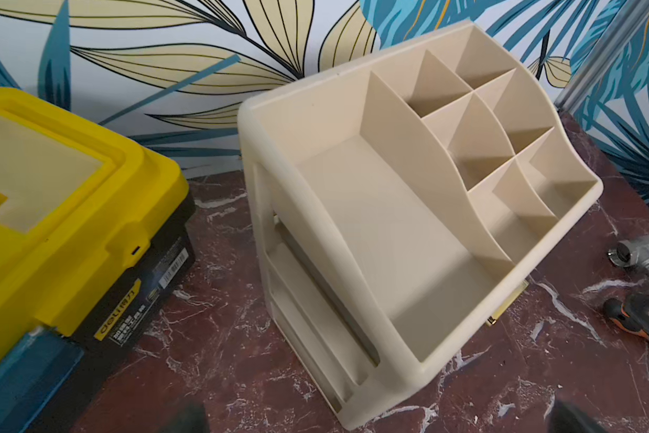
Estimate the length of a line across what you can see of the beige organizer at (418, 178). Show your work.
Physical size ≈ 16.3 cm
Edges: (325, 72), (482, 323)
Size in the image = √((482 - 325)² + (323 - 72)²) = 296 px
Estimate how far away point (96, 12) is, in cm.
33.1
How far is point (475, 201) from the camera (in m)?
0.240
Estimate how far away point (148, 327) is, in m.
0.381
